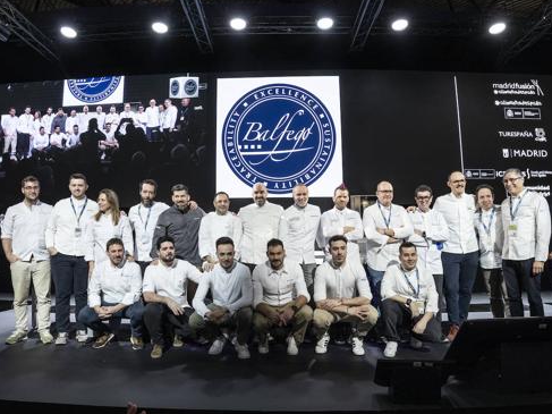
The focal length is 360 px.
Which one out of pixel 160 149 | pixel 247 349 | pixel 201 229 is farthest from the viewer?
pixel 160 149

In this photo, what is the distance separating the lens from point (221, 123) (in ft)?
19.3

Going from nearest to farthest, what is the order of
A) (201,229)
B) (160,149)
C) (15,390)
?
(15,390) < (201,229) < (160,149)

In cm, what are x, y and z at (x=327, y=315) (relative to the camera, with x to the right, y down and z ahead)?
(44, 95, 316)

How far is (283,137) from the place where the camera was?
5.86 m

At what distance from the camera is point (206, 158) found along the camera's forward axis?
587 centimetres

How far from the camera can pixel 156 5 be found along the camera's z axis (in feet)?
17.7

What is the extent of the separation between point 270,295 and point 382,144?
3.71 meters

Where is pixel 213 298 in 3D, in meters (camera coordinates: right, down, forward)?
(-0.59, 0.86, 3.34)

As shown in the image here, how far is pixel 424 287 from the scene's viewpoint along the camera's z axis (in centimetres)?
337

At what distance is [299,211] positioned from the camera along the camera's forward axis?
388 cm

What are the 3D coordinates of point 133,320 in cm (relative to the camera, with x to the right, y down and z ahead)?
(-133, 105, 325)

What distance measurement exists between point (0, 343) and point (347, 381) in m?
3.37

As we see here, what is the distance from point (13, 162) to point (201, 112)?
3.43 m

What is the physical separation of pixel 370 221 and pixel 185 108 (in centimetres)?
376

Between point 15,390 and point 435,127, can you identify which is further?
point 435,127

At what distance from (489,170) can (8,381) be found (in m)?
6.76

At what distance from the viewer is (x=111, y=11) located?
5483 millimetres

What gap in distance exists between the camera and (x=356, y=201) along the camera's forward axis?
577 cm

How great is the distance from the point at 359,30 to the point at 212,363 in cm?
526

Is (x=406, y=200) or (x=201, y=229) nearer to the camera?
(x=201, y=229)

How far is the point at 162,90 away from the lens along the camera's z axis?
19.6 ft

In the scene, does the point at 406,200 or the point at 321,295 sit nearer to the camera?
the point at 321,295
